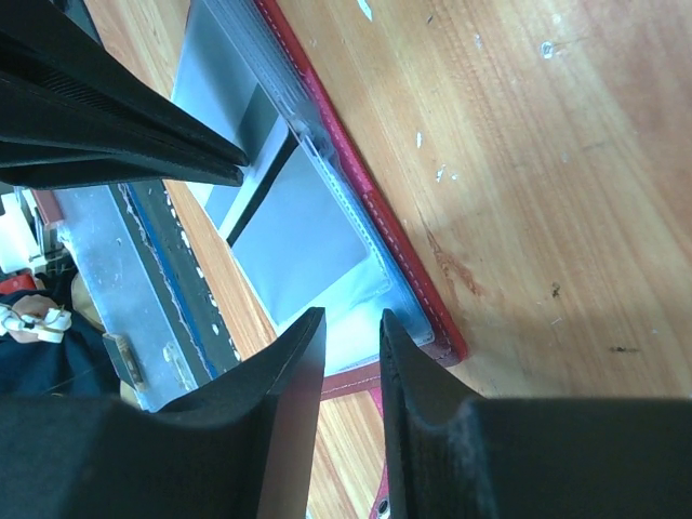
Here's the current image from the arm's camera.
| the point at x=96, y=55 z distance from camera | 12.9 cm |
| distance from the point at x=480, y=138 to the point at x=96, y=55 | 10.5 cm |
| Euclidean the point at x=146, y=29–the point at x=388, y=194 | 17.6 cm |
